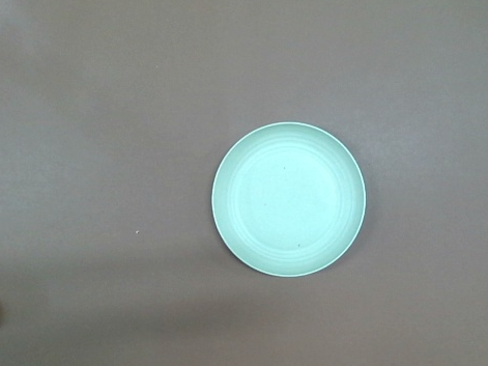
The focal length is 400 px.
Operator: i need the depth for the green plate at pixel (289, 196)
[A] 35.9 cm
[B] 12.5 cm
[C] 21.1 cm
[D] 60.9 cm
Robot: D
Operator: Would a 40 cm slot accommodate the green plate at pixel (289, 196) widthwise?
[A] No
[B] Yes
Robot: B
